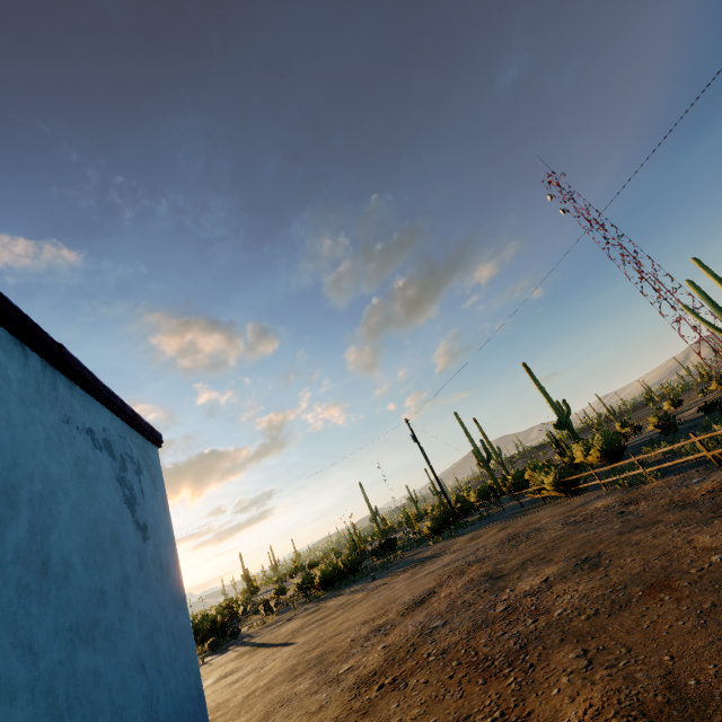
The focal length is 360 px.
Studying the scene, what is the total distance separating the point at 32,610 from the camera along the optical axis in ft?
8.23

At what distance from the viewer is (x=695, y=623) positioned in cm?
353

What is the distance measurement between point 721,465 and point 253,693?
44.2 feet

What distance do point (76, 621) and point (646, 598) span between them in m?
6.00

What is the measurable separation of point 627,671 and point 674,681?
43 cm

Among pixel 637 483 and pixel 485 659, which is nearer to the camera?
pixel 485 659

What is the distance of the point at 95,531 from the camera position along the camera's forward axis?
3609 millimetres

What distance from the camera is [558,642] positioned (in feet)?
14.4

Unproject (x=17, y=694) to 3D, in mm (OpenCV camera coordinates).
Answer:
(-2087, 2025, 2193)

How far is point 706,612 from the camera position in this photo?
361 cm

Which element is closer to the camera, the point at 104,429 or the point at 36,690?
the point at 36,690

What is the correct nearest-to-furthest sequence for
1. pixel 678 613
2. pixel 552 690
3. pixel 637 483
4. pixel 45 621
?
1. pixel 45 621
2. pixel 552 690
3. pixel 678 613
4. pixel 637 483

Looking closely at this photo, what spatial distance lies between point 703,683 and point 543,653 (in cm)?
188

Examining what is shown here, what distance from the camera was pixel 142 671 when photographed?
3.63 meters

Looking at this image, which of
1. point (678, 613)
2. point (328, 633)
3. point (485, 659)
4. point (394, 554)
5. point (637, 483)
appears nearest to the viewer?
point (678, 613)

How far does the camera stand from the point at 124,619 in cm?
362

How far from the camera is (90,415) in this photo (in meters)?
4.33

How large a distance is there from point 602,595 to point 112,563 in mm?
6130

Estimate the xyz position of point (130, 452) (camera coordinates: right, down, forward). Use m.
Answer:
(-3.29, 1.31, 5.15)

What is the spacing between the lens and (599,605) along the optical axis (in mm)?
4742

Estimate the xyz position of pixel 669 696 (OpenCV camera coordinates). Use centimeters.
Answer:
(241, 262, 282)

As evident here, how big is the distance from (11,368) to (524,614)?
7.25m
